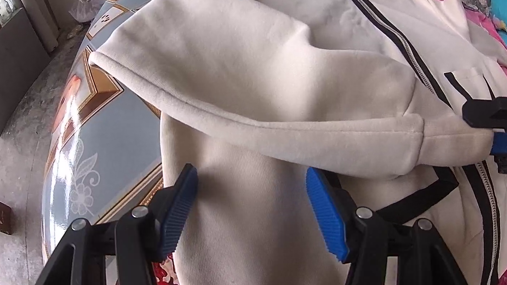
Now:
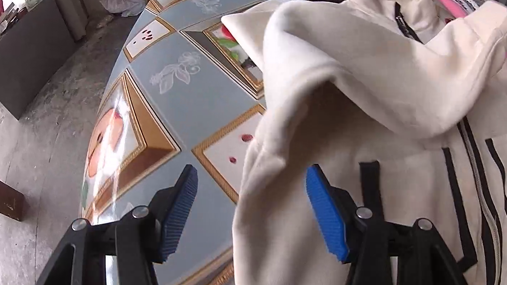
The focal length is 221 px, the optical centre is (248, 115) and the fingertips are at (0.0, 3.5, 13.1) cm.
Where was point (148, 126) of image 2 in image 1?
[99, 78]
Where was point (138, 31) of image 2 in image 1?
[98, 18]
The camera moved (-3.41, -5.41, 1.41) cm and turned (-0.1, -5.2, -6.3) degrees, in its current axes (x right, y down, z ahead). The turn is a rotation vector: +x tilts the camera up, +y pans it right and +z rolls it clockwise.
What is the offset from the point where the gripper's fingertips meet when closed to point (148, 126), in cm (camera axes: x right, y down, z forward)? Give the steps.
Same point in image 1: (99, 78)
Lens distortion: too large to triangulate
Depth: about 15.6 cm
Right of the camera: about -7.7 cm
Down from the camera: about 0.9 cm
From the fingertips = (right, down, depth) - fingertips = (-7.7, 0.9, 15.6) - (0.0, 3.5, 13.1) = (-7.7, -2.6, 2.5) cm
Between the fingers? no
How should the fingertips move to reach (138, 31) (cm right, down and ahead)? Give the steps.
Same point in image 1: (98, 18)
Lens distortion: too large to triangulate
Depth: about 24.7 cm
Right of the camera: about -14.3 cm
Down from the camera: about -10.9 cm
From the fingertips = (right, down, depth) - fingertips = (-14.3, -10.9, 24.7) - (0.0, 3.5, 13.1) = (-14.3, -14.4, 11.6) cm
Between the fingers? no
